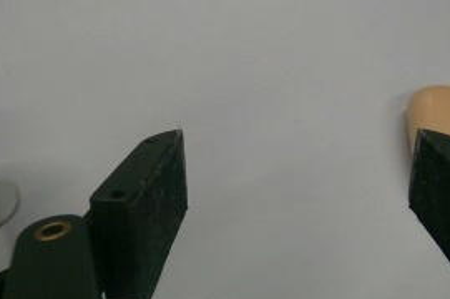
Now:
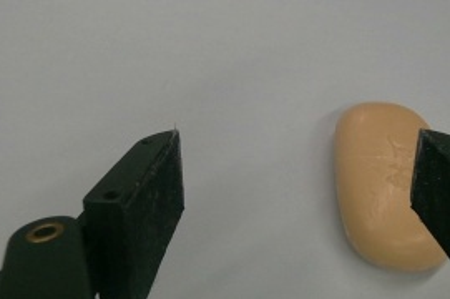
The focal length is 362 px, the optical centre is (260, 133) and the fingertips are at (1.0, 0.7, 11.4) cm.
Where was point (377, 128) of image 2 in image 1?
[444, 111]
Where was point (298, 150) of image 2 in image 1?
[371, 127]
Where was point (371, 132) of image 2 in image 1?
[441, 111]
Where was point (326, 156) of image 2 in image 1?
[400, 134]
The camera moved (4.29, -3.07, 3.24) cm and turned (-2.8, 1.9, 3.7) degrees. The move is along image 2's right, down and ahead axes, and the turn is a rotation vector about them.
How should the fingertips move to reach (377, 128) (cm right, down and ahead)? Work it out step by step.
Same point in image 1: (444, 111)
Lens distortion: small
With the camera's turn undone = (444, 111) rotated by (2.8, -1.9, -3.7) degrees = (428, 82)
Shift in x = 428 - 377 = 51 px
Pixels from centre = 428 - 260 = 168 px
Depth = (focal length * move right - pixels from centre * move ahead) / shift = (362 * 4.29 - 168 * 3.24) / 51 = (1552.98 - 544.32) / 51 = 1008.66 / 51 = 19.8 cm
Right of the camera = (x - centre x) * depth / focal length = (377 - 260) * 19.8 / 362 = 6.4 cm
Down from the camera = (y - centre y) * depth / focal length = (128 - 133) * 19.8 / 362 = -0.3 cm
Offset = (right, down, depth) - fingertips = (6.4, -0.3, 19.8) - (1.0, 0.7, 11.4) = (5.4, -1.0, 8.4) cm
Would the fingertips close on that exact spot? no
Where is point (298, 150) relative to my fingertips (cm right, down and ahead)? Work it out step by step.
Same point in image 1: (371, 127)
Lens distortion: small
With the camera's turn undone = (371, 127) rotated by (2.8, -1.9, -3.7) degrees = (357, 103)
Shift in x = 357 - 298 = 59 px
Pixels from centre = 357 - 260 = 97 px
Depth = (focal length * move right - pixels from centre * move ahead) / shift = (362 * 4.29 - 97 * 3.24) / 59 = (1552.98 - 314.28) / 59 = 1238.7 / 59 = 21.0 cm
Right of the camera = (x - centre x) * depth / focal length = (298 - 260) * 21.0 / 362 = 2.2 cm
Down from the camera = (y - centre y) * depth / focal length = (150 - 133) * 21.0 / 362 = 1.0 cm
Offset = (right, down, depth) - fingertips = (2.2, 1.0, 21.0) - (1.0, 0.7, 11.4) = (1.2, 0.3, 9.6) cm
Would the fingertips close on that exact spot? no
